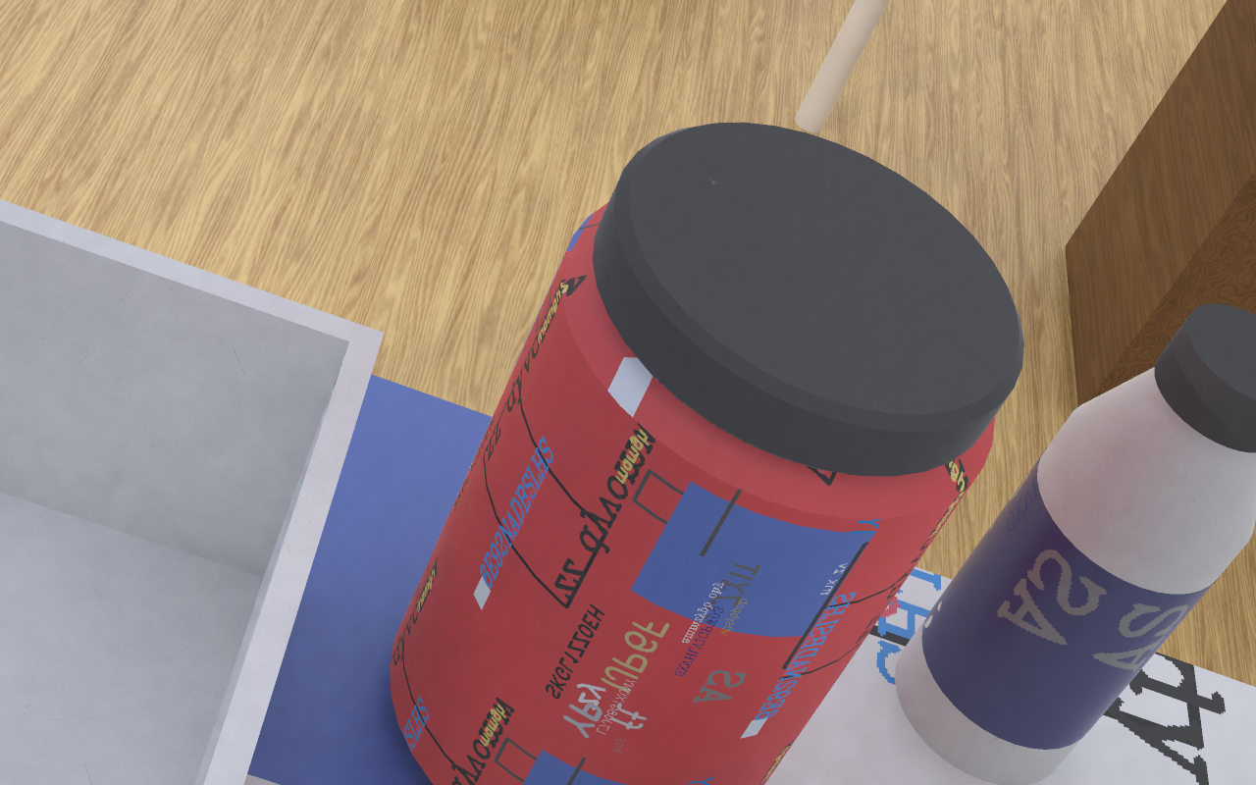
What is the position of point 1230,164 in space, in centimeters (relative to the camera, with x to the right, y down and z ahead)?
(48.2, -18.2, 161.2)

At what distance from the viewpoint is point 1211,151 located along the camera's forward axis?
166.0 cm

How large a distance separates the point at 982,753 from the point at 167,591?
0.188 meters

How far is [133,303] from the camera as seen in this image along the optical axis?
38.6 centimetres

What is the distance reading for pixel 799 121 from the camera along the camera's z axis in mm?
1920

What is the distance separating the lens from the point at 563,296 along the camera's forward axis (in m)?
0.351

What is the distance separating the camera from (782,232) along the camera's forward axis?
35.3 cm

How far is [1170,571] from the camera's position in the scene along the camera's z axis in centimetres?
42.1

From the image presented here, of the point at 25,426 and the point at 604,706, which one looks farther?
the point at 25,426

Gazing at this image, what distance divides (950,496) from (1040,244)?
5.309ft

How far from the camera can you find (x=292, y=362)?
0.392 metres

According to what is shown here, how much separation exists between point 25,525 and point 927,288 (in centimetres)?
19.5

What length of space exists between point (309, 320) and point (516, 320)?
1188 mm

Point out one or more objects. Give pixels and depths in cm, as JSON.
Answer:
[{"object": "bottle", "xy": [1092, 559], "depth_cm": 42.4}]

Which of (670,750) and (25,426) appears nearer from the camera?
(670,750)

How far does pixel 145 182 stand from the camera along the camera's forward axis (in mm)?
1535

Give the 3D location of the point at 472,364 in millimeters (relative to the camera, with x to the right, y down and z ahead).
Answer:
(-117, -21, 1520)

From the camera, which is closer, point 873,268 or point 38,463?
point 873,268
